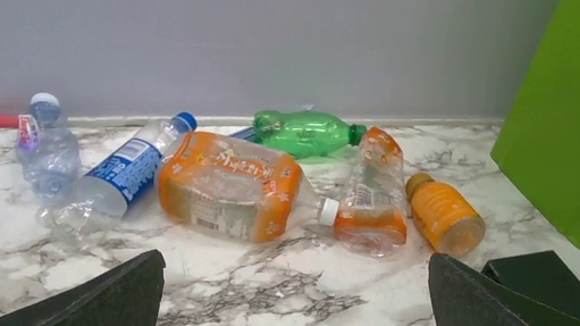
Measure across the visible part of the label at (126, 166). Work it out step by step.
Physical size ≈ 5.2 cm
Edges: (113, 154), (148, 188)
Size in pixels = √((148 − 113)² + (188 − 154)²) = 49 px
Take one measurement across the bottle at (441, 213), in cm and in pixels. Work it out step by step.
Physical size ≈ 6.2 cm
Edges: (420, 230), (462, 197)
Size in pixels = √((462 − 420)² + (230 − 197)²) = 53 px
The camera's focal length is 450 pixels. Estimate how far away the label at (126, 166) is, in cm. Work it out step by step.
Depth = focal length × physical size ÷ size in pixels = 450 × 5.2 ÷ 49 = 47.8 cm
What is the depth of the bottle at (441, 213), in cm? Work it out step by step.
Depth = focal length × physical size ÷ size in pixels = 450 × 6.2 ÷ 53 = 52.6 cm
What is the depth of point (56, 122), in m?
0.561
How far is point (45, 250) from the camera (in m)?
0.447
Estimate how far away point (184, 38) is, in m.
0.590
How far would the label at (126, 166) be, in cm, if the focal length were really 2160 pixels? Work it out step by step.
Depth = focal length × physical size ÷ size in pixels = 2160 × 5.2 ÷ 49 = 229.2 cm
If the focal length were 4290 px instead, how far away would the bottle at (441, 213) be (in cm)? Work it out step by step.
Depth = focal length × physical size ÷ size in pixels = 4290 × 6.2 ÷ 53 = 501.8 cm
